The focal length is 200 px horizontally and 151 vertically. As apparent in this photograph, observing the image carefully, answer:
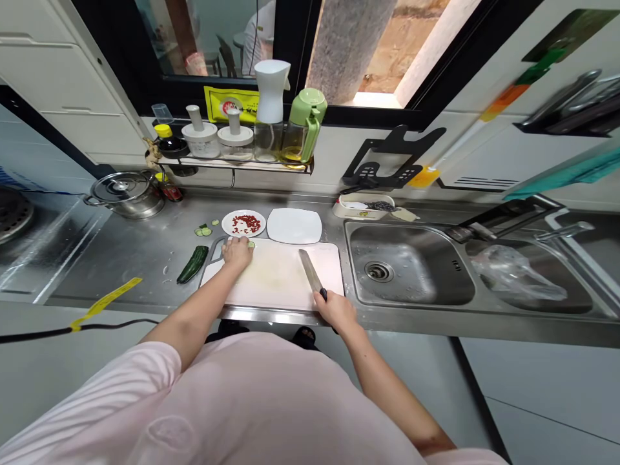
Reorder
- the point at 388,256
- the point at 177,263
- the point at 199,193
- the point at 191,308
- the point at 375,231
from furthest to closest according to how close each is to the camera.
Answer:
the point at 388,256 > the point at 375,231 > the point at 199,193 > the point at 177,263 > the point at 191,308

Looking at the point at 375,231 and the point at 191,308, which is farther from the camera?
the point at 375,231

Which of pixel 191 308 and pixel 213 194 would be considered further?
pixel 213 194

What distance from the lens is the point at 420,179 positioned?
0.68 metres

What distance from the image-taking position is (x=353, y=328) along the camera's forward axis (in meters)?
0.44

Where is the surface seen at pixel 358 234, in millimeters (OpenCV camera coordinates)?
(173, 9, 845)

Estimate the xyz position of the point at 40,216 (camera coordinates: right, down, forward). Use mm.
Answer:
(-900, -68, 505)

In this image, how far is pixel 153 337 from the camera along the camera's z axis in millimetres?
250

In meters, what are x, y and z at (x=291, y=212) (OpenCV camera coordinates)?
(-0.067, -0.089, 0.702)

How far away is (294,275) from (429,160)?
0.55 metres

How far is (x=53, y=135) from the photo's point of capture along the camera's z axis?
37.9 centimetres

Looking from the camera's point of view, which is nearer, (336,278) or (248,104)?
(248,104)

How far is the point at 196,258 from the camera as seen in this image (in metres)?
0.54

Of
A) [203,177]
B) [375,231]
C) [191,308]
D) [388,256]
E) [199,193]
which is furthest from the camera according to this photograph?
[388,256]

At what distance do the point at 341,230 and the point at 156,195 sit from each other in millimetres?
656

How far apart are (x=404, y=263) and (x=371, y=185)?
1.674ft

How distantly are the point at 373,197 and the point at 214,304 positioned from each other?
65.7 cm

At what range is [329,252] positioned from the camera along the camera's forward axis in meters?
0.67

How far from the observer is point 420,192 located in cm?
80.8

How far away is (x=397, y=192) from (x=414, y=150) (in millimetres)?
215

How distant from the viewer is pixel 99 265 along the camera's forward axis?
0.49m

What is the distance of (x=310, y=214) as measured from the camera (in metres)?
0.71

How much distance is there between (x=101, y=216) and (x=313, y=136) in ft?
2.54
